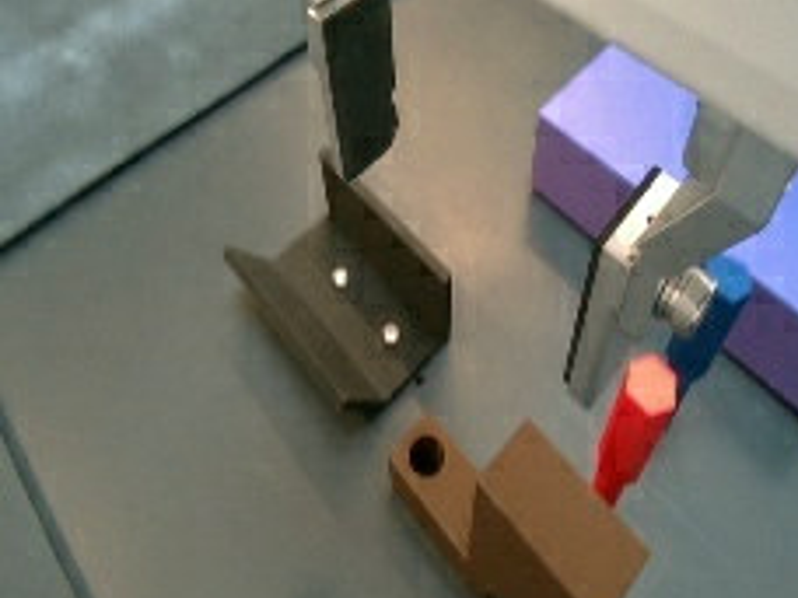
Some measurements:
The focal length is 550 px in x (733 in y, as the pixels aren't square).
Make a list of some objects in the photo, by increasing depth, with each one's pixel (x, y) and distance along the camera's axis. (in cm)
1. red hexagonal peg: [642, 414], 22.5 cm
2. brown block with holes: [428, 470], 32.1 cm
3. black metal bracket: [358, 302], 36.6 cm

